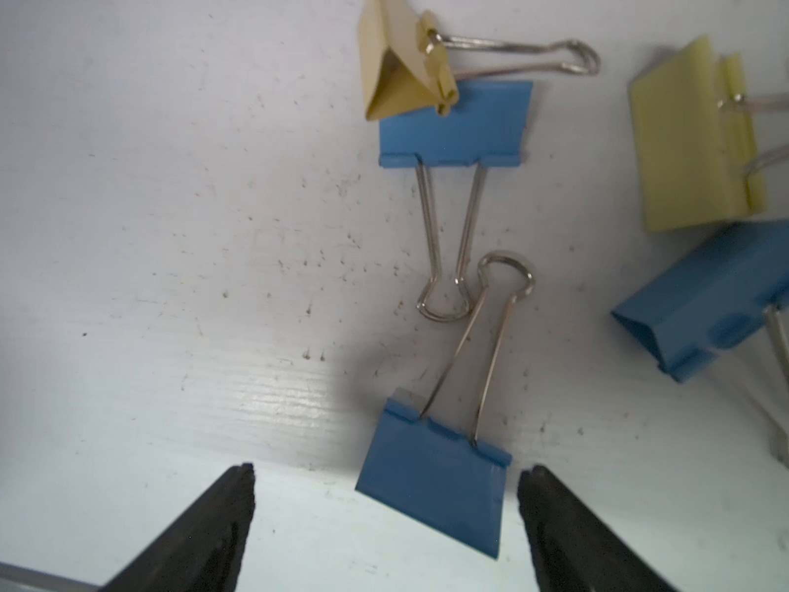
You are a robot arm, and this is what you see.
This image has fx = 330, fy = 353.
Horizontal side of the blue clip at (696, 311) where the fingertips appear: left
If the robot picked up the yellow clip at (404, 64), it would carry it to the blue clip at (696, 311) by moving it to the right in the frame.
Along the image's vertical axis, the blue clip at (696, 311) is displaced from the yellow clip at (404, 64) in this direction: down.
